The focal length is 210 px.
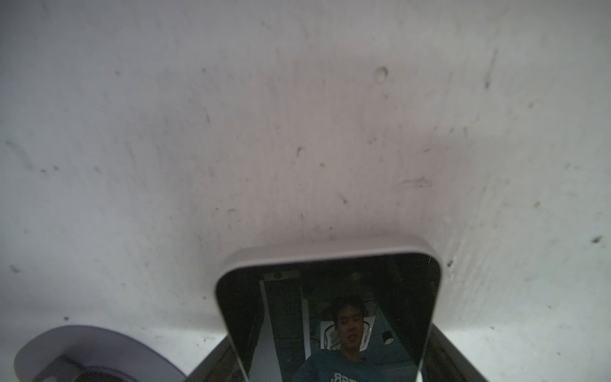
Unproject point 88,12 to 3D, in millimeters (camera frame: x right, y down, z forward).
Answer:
(-62, -47, 55)

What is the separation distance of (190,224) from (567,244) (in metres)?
0.141

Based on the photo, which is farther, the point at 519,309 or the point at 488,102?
the point at 519,309

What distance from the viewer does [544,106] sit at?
0.063 meters

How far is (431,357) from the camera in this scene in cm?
7.3

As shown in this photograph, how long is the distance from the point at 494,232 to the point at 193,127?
4.27 inches

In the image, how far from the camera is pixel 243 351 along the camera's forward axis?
79mm

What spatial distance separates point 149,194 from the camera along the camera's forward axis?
73 millimetres

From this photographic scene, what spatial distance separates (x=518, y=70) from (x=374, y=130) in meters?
0.041

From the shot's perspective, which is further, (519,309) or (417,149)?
(519,309)

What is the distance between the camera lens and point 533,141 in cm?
6.6

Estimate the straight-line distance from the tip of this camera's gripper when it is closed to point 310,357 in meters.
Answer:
0.014

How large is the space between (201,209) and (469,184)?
93 mm

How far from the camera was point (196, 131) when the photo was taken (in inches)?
2.60

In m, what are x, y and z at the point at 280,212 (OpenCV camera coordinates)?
(-0.017, 0.002, 0.076)

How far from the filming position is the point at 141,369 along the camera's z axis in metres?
0.107

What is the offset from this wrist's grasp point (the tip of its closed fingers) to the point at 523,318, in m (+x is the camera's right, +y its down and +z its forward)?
(0.089, -0.005, 0.001)

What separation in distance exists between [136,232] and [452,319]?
0.441 ft

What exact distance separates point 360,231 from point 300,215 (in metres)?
0.023

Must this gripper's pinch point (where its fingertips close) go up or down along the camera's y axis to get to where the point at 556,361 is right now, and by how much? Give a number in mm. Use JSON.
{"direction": "down", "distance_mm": 21}

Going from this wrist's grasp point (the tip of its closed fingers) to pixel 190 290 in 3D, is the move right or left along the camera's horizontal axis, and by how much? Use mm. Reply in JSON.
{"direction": "left", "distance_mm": 58}

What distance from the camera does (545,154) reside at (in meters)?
0.068

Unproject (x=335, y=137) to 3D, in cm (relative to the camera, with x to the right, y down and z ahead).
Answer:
(0.3, -2.0, 6.7)

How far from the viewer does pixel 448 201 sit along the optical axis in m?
0.075
